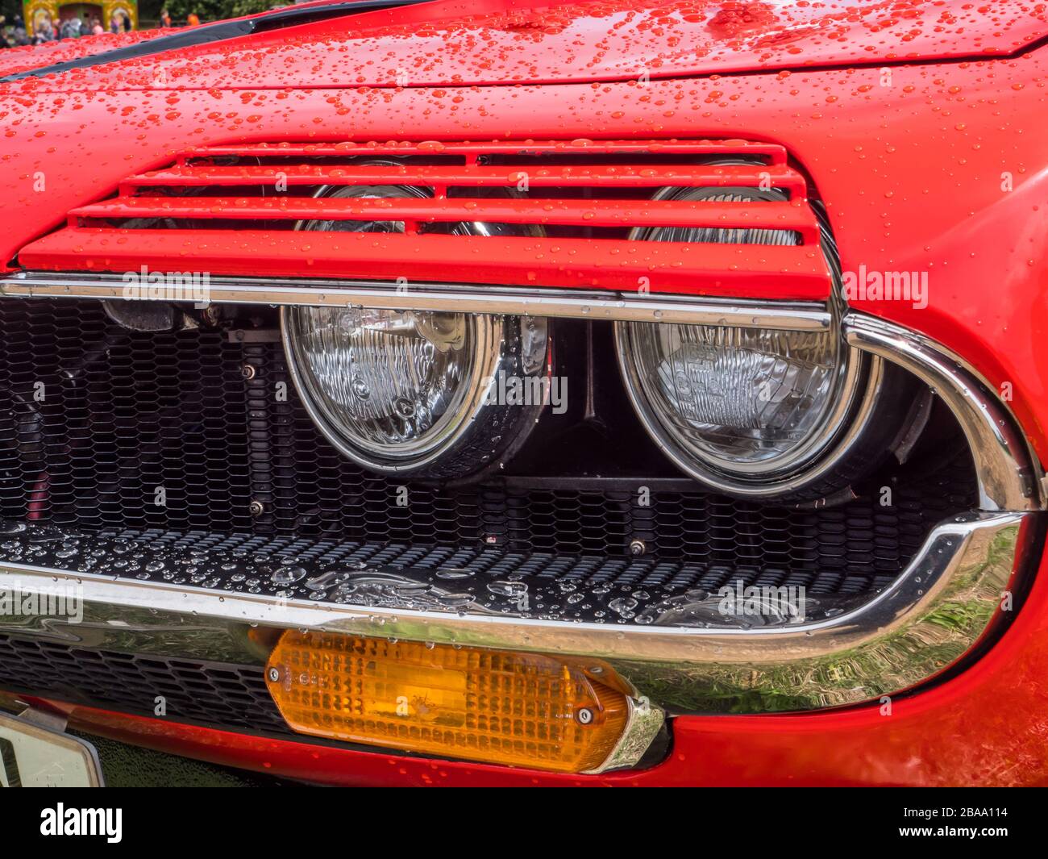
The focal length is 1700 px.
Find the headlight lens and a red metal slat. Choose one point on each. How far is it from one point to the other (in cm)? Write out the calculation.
Headlight lens: pixel (755, 387), depth ≈ 83.1 cm
Red metal slat: pixel (453, 259), depth ≈ 82.4 cm
Difference in the image plane ≈ 16.0 cm
Depth difference = 83.1 - 82.4 = 0.7 cm
Distance = √(difference in the image plane² + depth difference²) = √(16.0² + 0.7²) = 16.0 cm
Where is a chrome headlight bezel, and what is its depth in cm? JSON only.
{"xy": [832, 426], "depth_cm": 80.7}
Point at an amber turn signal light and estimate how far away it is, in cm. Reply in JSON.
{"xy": [458, 702], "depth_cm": 85.9}
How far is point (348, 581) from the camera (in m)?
0.880
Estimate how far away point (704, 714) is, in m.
0.830
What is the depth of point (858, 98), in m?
0.828
